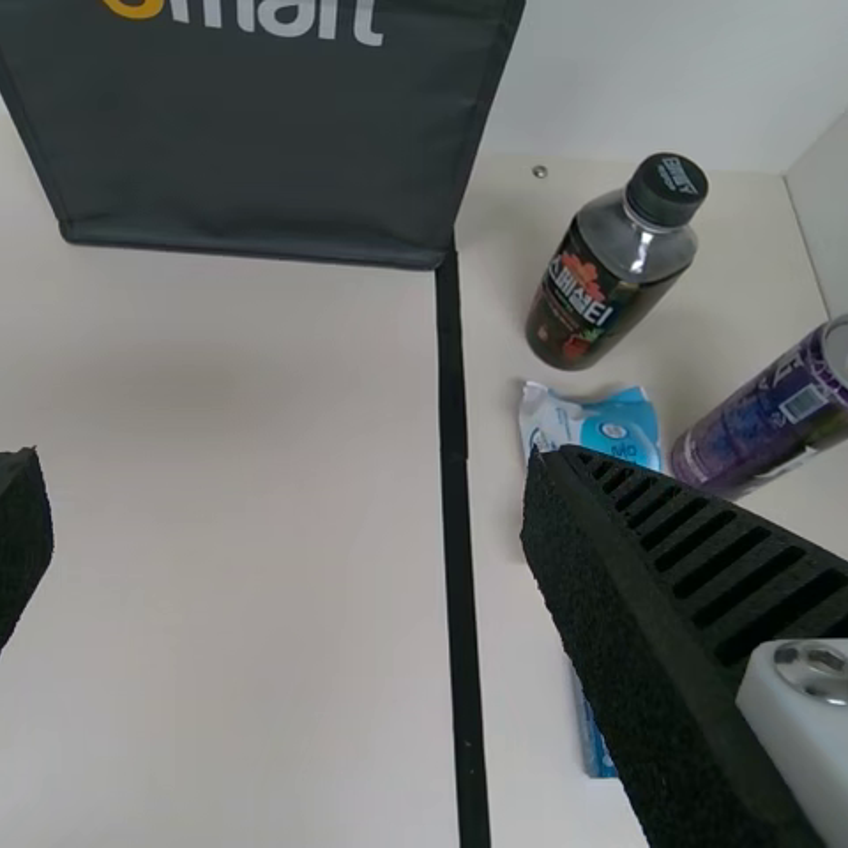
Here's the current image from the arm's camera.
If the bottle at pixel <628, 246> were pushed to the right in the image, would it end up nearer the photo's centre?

no

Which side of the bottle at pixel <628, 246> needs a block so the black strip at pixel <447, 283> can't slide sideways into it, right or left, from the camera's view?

left

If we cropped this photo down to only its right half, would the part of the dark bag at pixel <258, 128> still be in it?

no

